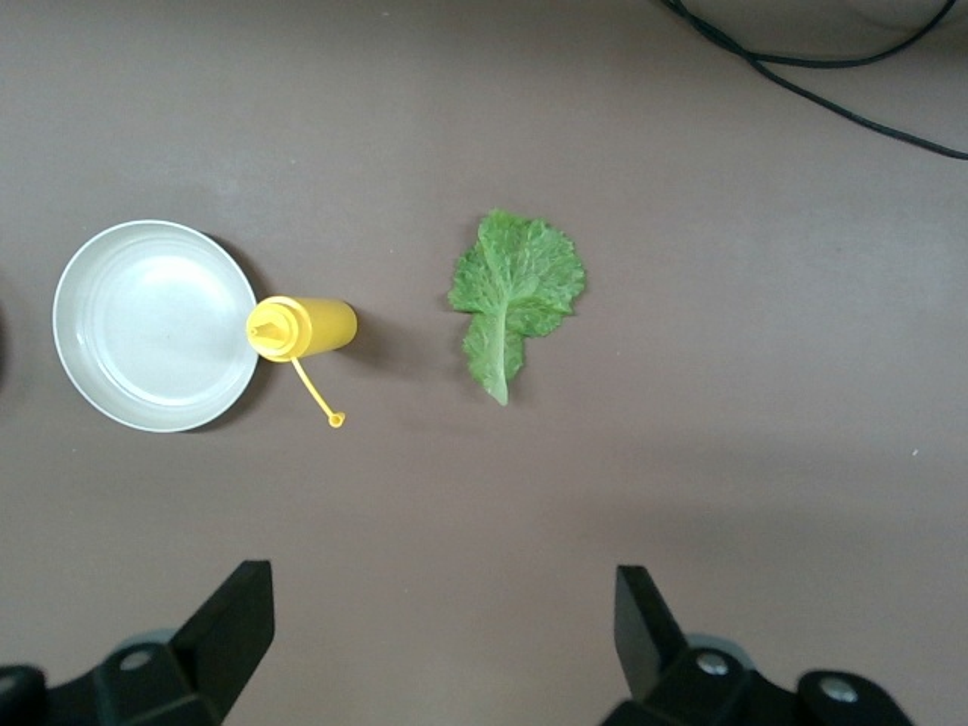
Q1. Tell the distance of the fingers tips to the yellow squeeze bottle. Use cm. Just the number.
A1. 29.4

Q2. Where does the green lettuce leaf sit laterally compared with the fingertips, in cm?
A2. right by 4.3

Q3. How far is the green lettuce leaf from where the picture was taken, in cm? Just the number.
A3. 53.4

